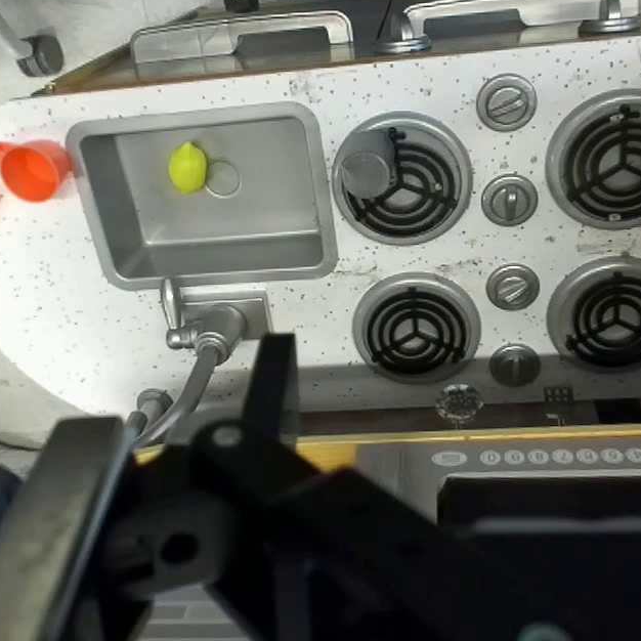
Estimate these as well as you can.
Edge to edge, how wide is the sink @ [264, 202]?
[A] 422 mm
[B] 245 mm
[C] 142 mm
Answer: B
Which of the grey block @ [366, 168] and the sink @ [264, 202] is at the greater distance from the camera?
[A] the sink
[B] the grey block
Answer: A
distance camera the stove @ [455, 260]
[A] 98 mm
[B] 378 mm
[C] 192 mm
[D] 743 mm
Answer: D
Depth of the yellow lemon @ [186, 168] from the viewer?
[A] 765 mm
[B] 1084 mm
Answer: A
